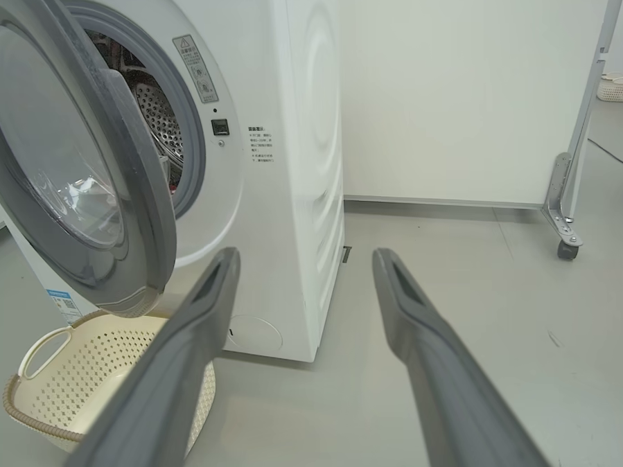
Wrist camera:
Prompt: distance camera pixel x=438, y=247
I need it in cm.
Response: 100.6 centimeters or so.

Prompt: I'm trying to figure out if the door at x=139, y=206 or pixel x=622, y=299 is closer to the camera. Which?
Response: The door at x=139, y=206 is closest.

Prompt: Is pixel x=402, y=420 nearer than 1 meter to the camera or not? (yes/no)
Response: Yes.

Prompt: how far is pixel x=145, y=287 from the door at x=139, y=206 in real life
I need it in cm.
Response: It comes to 11.5 centimeters.

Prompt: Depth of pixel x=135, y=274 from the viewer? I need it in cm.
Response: Its depth is about 38.6 centimeters.

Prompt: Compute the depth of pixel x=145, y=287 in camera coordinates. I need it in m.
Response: Roughly 0.379 meters from the viewpoint.

